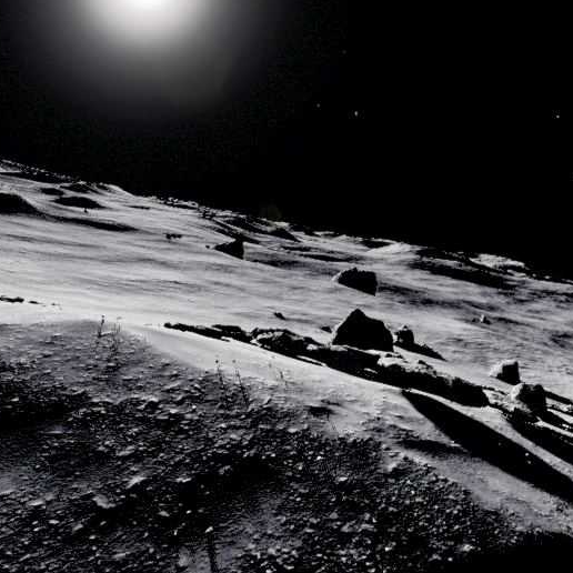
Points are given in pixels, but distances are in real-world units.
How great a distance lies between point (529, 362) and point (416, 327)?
1627 cm

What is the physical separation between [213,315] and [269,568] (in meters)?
37.1

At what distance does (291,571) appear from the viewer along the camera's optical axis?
2.51m

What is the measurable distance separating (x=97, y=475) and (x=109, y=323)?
285 cm

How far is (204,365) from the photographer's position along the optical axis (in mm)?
4767

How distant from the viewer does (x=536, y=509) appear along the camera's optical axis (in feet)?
10.9

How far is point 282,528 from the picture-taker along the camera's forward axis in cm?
279

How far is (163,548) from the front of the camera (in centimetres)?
256

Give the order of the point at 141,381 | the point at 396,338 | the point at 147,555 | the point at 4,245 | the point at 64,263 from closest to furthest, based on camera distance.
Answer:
the point at 147,555 < the point at 141,381 < the point at 396,338 < the point at 64,263 < the point at 4,245

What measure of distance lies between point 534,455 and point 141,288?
48.5m

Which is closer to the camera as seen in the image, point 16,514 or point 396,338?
point 16,514

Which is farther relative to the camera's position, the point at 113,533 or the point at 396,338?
the point at 396,338

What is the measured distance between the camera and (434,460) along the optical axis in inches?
150

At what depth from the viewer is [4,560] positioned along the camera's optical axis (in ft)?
7.81

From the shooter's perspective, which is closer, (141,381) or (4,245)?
(141,381)

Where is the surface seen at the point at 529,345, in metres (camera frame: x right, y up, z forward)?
(41.67, -10.28, 59.21)

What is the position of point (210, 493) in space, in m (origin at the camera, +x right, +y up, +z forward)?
(-0.62, -1.71, 3.00)

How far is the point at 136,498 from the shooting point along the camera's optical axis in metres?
2.88

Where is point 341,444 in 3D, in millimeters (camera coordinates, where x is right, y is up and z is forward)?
(578, -1652, 3710)

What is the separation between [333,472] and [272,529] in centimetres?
81

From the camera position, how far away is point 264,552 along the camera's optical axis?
261cm

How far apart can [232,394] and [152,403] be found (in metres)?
0.87

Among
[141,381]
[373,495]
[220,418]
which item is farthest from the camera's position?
[141,381]
